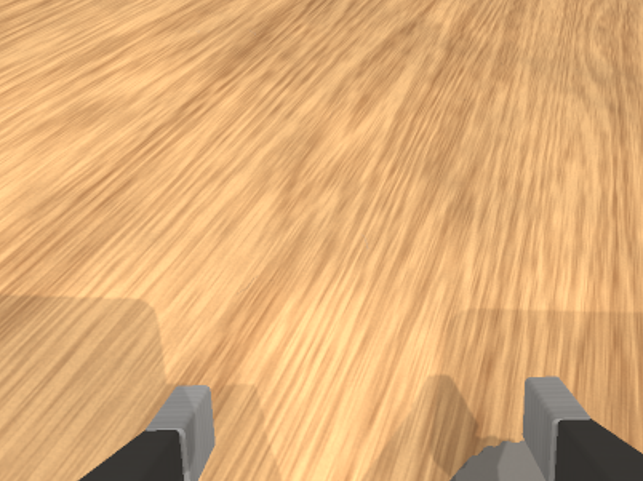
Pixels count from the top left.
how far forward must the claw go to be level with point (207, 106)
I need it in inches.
roughly 4.6 inches
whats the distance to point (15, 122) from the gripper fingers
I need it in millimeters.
roughly 162 millimeters
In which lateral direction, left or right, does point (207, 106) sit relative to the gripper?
left
